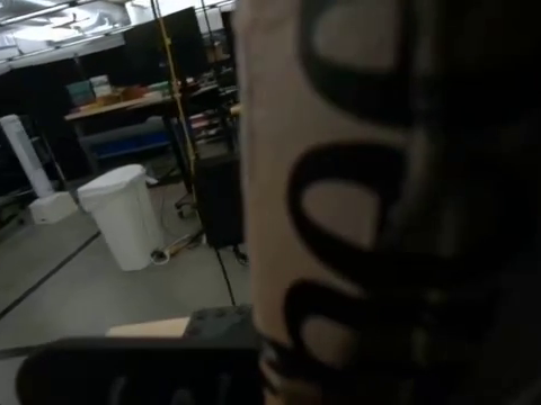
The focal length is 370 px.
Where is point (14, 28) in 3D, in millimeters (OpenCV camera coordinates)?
(-2448, -1665, 3599)

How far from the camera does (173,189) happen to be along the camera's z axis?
137.47 inches

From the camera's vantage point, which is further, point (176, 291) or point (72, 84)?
point (72, 84)

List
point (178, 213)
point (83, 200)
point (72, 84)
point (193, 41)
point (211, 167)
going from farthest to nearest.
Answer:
point (72, 84) → point (178, 213) → point (193, 41) → point (83, 200) → point (211, 167)

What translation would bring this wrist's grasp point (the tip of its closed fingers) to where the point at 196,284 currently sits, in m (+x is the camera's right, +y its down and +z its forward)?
(-0.430, 0.442, 1.972)

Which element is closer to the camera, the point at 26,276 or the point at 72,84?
the point at 26,276

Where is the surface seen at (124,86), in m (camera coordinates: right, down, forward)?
(-1.411, -1.130, 3.606)

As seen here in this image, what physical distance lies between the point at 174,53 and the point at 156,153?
1492mm

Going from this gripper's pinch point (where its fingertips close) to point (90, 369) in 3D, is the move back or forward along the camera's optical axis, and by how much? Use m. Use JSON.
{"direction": "back", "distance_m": 0.073}

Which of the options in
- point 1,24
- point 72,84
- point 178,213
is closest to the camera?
point 178,213

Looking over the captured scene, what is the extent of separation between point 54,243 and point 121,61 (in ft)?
5.840

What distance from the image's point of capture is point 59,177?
172.00 inches

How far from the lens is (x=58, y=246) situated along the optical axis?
9.868 ft

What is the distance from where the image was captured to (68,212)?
369.9 centimetres

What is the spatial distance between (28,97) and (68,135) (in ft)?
1.757

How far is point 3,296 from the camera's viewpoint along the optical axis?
238.6 cm

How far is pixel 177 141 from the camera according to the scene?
123.32 inches

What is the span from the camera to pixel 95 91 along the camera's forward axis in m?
4.052

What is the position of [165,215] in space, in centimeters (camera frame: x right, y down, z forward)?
(-82.9, 10.3, 292.5)

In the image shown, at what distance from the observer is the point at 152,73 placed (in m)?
2.968

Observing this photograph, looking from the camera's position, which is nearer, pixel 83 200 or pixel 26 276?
pixel 83 200

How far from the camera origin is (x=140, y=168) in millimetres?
2472

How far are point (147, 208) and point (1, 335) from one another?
1.009 metres

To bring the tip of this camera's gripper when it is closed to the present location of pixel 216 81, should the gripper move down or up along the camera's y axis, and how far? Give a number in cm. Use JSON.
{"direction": "up", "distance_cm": 92.8}

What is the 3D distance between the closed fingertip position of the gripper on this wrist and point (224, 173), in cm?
195.1

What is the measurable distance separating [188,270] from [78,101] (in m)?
2.948

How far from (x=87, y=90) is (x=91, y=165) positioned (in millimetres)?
832
